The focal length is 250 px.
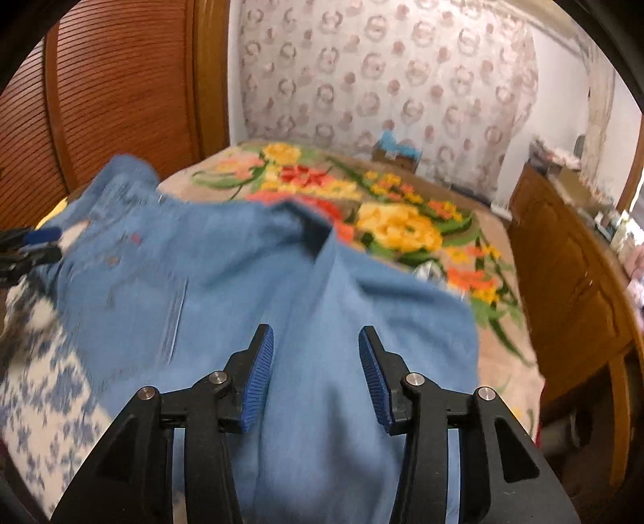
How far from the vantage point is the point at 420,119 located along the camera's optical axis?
1.436 meters

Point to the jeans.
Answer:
(322, 323)

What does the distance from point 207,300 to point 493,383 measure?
59.4cm

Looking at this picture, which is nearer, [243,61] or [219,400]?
[219,400]

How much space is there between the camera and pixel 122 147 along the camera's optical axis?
69.2 centimetres

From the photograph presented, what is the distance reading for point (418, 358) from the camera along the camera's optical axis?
18.6 centimetres

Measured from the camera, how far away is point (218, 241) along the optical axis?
21.9 centimetres

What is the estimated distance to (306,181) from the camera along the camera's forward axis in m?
0.992

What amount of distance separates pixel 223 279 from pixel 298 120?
1.963 m

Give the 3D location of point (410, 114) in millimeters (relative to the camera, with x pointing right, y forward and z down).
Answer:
(689, 1441, -1097)

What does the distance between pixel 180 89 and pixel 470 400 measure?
4.466 feet

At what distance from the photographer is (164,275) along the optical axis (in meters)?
0.187

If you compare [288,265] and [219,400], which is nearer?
[219,400]

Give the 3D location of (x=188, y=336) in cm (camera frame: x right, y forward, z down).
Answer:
(-9.2, 15.9, 5.0)

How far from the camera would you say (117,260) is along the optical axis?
19.8cm

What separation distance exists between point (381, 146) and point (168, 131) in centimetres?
137.8

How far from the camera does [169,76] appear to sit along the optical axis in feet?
2.364

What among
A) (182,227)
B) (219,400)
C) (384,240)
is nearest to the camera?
(219,400)
